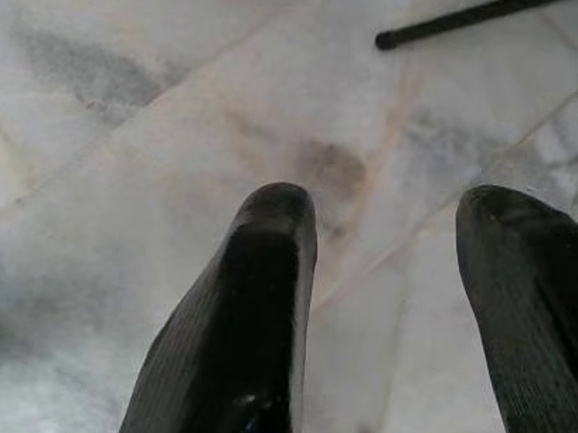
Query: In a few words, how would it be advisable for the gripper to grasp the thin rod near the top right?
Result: Gently, across its narrow width.
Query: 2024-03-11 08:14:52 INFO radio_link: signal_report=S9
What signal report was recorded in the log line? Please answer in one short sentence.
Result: The recorded signal report was S9.
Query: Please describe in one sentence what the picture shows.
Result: The picture shows two dark gripper fingers pointing towards a pale, marble-patterned floor, with part of a thin black rod visible at the top right.
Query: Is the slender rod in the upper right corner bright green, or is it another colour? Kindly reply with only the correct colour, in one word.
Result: Black
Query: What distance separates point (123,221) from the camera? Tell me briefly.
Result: The range from the camera to point (123,221) is 662 millimetres.
